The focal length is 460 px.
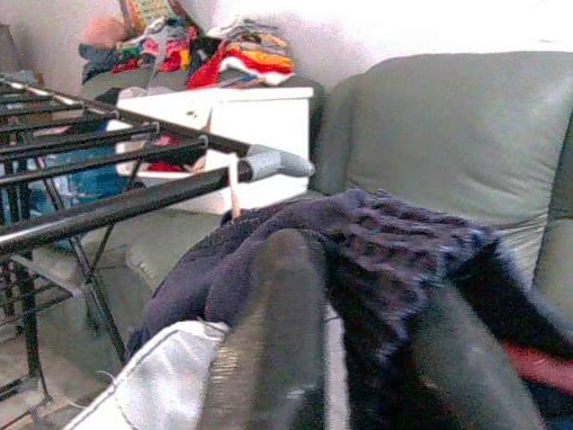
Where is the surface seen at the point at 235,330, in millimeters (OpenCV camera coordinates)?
(-7, 17, 66)

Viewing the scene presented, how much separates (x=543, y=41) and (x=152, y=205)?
1.006 meters

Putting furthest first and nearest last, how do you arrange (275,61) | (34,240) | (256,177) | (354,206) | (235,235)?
(275,61), (256,177), (34,240), (235,235), (354,206)

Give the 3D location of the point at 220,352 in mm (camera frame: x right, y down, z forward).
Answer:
(-9, 19, 64)

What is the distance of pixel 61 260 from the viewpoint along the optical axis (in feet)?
3.094

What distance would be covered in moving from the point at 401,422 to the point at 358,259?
2.7 centimetres

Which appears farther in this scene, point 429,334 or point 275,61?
point 275,61

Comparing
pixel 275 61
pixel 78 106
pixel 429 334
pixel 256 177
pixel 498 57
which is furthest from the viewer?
pixel 275 61

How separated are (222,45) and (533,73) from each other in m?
0.837

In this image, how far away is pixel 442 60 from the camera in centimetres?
98.1

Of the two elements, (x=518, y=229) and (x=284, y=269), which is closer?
(x=284, y=269)

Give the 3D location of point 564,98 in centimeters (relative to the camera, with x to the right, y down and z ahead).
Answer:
(55.0, -23.1, 86.5)

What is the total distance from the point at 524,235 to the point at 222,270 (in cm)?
92.5

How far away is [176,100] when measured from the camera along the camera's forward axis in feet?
2.998

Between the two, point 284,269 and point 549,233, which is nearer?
point 284,269

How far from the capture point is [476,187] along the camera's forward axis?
2.946 feet

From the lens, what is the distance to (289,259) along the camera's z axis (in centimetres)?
7.6

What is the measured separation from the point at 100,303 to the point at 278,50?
2.914 ft

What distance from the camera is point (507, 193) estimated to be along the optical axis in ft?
2.906

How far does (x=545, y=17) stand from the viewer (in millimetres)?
974

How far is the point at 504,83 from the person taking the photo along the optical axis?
89.4cm

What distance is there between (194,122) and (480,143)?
0.568m

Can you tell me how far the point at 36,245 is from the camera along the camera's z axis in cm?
28.5
